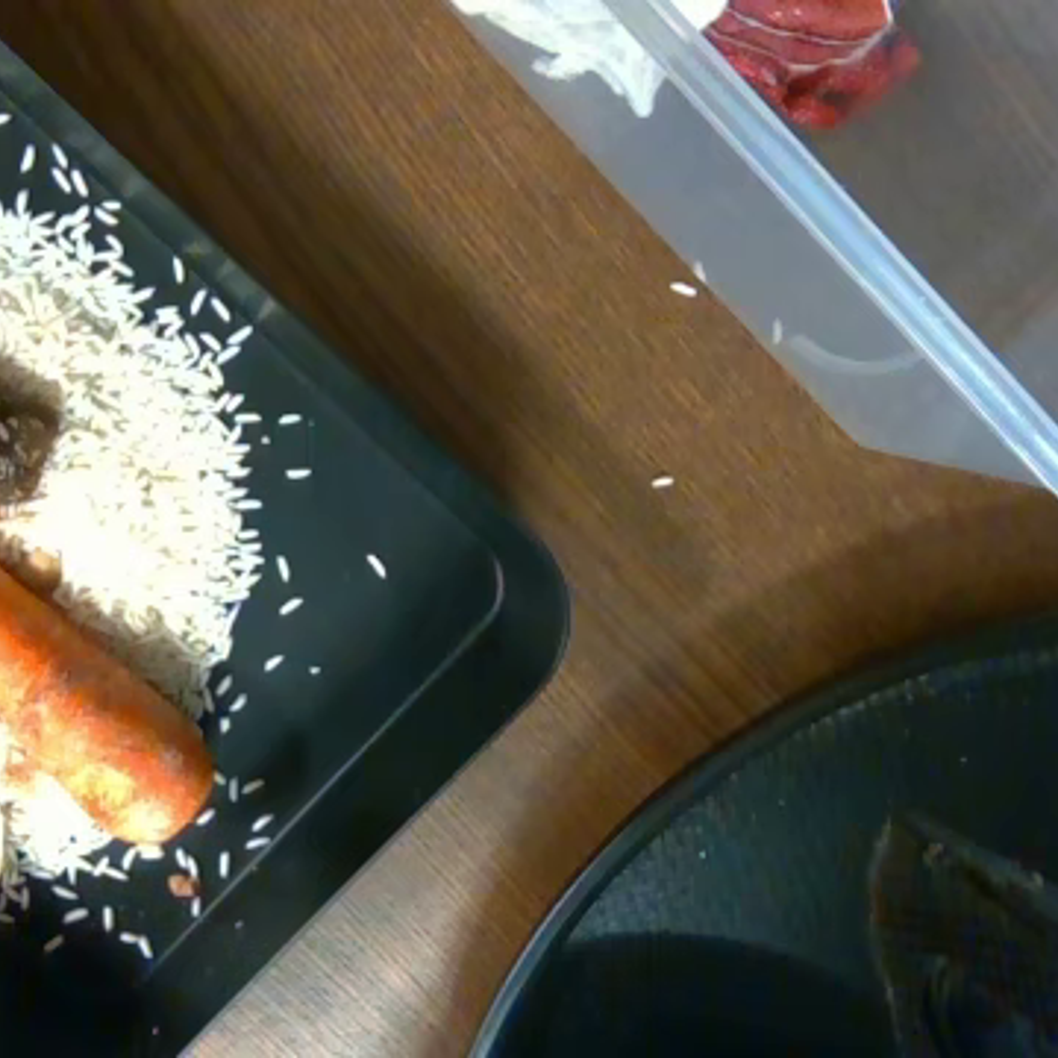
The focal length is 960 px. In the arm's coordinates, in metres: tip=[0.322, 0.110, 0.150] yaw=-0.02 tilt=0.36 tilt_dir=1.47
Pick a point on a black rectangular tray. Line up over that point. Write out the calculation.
Black rectangular tray: at (421, 648)
Where the gripper would land: (394, 604)
Offset right in the picture ≈ 0.007 m
Offset up in the picture ≈ -0.012 m
Picture right, in the arm's axes = (cos(yaw), sin(yaw)) = (cos(-0.02), sin(-0.02)) = (1.000, -0.020)
Picture up, in the arm's axes = (-sin(yaw), cos(yaw)) = (0.020, 1.000)
Move = offset right * picture right + offset up * picture up = 0.007 * (1.000, -0.020) + (-0.012) * (0.020, 1.000) = (0.007, -0.012) m
New position = tip + move = (0.322, 0.110) + (0.007, -0.012) = (0.329, 0.098) m
Length of the move = sqrt(0.007^2 + (-0.012)^2) = 0.014 m
Lined up to begin with (within 0.02 m)? 0.014 < 0.02, so yes
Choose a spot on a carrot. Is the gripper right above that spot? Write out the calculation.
Carrot: at (107, 736)
Where the gripper would land: (394, 604)
Offset right in the picture ≈ -0.067 m
Offset up in the picture ≈ -0.025 m
Picture right, in the arm's axes = (cos(yaw), sin(yaw)) = (cos(-0.02), sin(-0.02)) = (1.000, -0.020)
Picture up, in the arm's axes = (-sin(yaw), cos(yaw)) = (0.020, 1.000)
Move = offset right * picture right + offset up * picture up = -0.067 * (1.000, -0.020) + (-0.025) * (0.020, 1.000) = (-0.068, -0.024) m
New position = tip + move = (0.322, 0.110) + (-0.068, -0.024) = (0.254, 0.086) m
Length of the move = sqrt((-0.068)^2 + (-0.024)^2) = 0.072 m
Lined up (within 0.02 m)? 0.072 >= 0.02, so no
